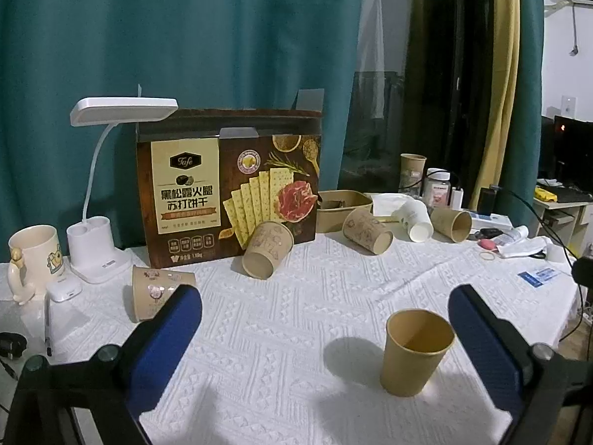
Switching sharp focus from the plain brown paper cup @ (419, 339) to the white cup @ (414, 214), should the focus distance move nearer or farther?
farther
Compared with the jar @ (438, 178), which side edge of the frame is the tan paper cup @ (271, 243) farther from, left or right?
right
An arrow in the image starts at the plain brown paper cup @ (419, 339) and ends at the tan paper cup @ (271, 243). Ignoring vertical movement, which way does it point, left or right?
left
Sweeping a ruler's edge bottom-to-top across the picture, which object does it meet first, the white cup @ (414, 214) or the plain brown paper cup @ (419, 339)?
the plain brown paper cup
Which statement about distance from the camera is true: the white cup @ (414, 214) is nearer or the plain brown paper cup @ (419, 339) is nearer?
the plain brown paper cup is nearer
